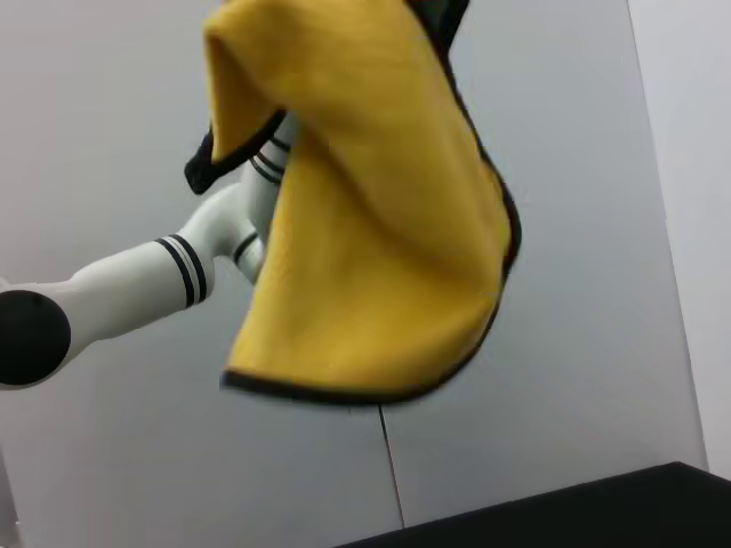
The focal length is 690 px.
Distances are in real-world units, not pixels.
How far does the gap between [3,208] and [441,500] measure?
0.60 m

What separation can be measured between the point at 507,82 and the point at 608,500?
51.1cm

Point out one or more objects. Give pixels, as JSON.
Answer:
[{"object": "towel", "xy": [366, 228]}]

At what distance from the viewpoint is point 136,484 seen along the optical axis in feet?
2.58

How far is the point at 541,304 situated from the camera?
33.67 inches

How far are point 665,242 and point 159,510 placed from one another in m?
0.69

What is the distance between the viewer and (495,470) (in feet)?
2.82

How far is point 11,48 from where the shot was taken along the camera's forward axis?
28.98 inches

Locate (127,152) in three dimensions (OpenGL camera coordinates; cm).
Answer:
(-26.9, 13.5, -76.2)

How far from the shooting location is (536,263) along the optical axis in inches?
33.49

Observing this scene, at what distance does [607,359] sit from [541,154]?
0.27 metres

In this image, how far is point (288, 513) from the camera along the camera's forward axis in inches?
32.14

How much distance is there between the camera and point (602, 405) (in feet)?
2.88

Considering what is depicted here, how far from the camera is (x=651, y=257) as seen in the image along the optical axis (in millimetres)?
878

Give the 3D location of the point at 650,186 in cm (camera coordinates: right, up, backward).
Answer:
(34.6, 11.2, -87.1)
